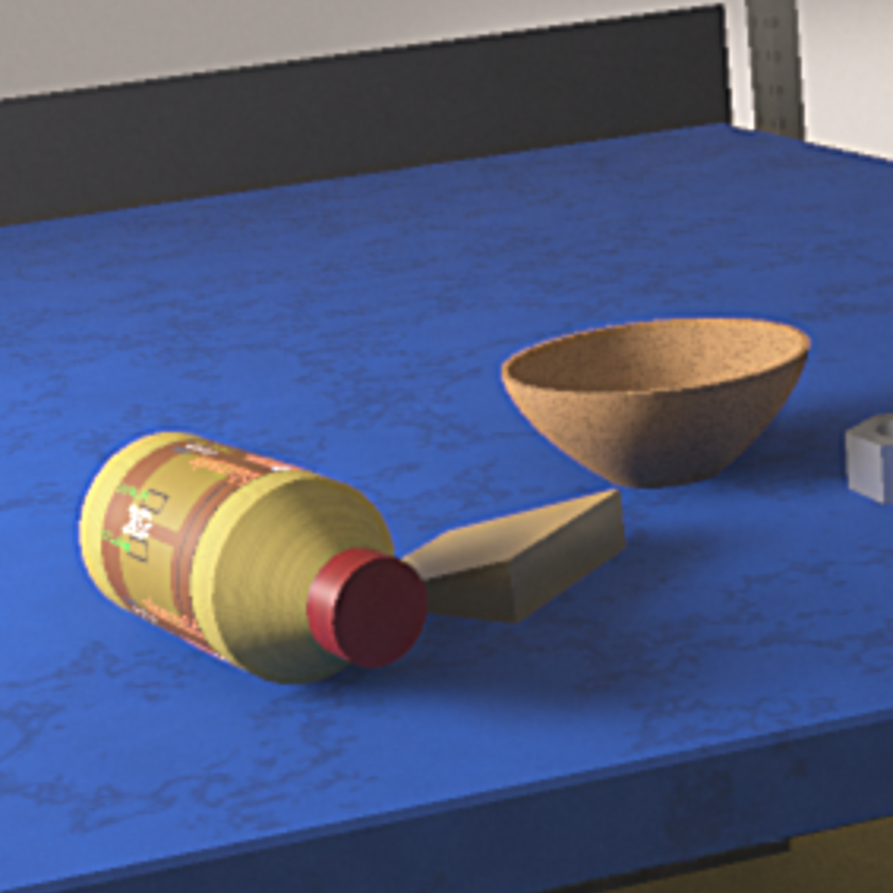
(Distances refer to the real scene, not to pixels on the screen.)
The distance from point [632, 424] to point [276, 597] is 17.6 cm.
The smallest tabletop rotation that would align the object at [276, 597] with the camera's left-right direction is 55°.
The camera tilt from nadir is 75°.
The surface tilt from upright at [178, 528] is 36°.
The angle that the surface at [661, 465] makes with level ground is 44°.
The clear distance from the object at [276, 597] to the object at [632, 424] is 10.5 cm.
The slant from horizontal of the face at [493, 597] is 90°.
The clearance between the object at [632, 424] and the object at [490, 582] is 3.3 cm.
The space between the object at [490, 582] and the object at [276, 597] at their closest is 1.7 cm.
